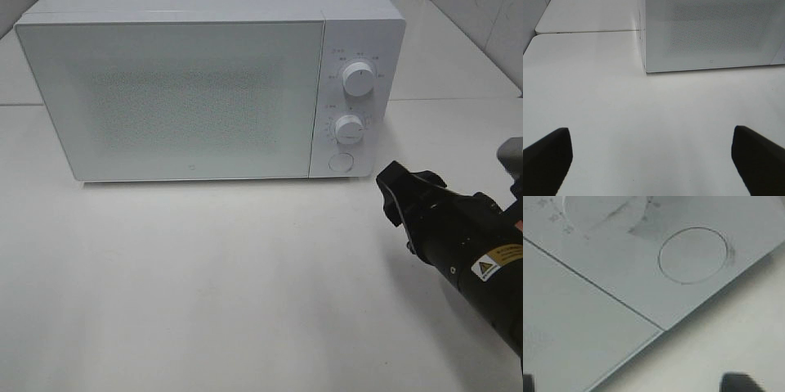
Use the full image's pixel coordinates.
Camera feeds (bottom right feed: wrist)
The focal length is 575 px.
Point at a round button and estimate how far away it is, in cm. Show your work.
Pixel: (694, 254)
Endpoints: (661, 271), (724, 240)
Span in pixels = √((724 - 661)² + (271 - 240)²) = 70 px
Actual span ≈ 3.5 cm
Distance from the camera = focal length · actual span / span in pixels = 575 · 3.5 / 70 = 28.8 cm
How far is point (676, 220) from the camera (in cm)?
27.5
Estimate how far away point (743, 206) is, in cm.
27.4
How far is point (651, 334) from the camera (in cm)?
32.1
